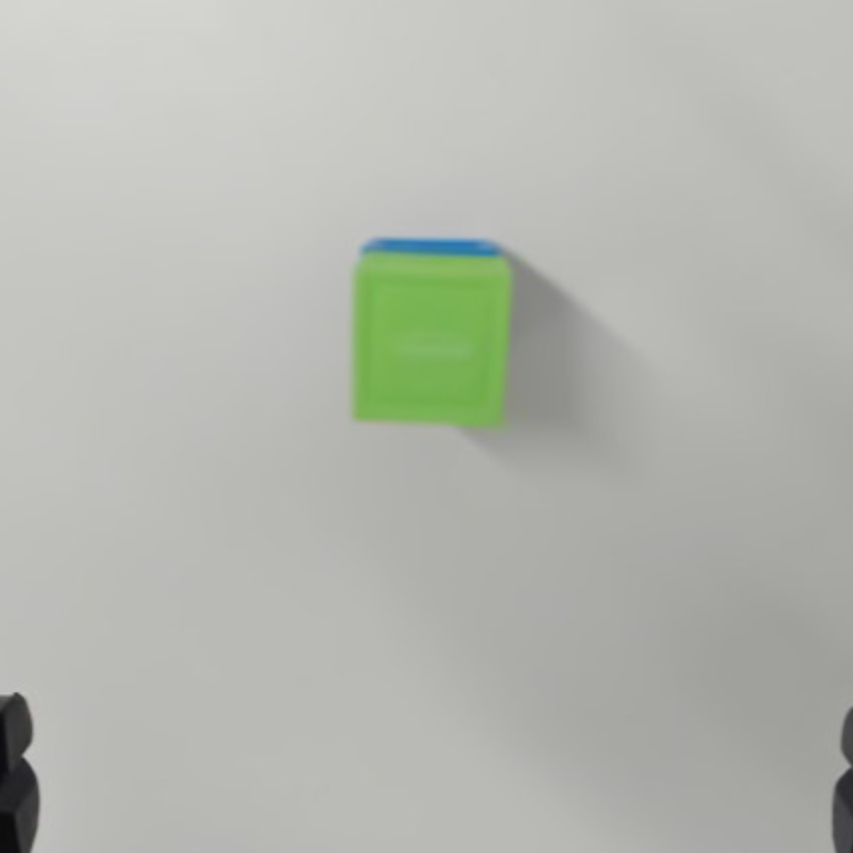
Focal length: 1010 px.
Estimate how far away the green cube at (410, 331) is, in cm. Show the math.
True span ≈ 5.3 cm
Opposite edges: (354, 330), (508, 334)
Span in pixels = sqrt((508 - 354)^2 + (334 - 330)^2) = 154 px
Distance from the camera = focal length * true span / span in pixels = 1010 * 5.3 / 154 = 34.8 cm
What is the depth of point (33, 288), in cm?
44.8
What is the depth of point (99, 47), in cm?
42.2
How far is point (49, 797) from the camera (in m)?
0.515
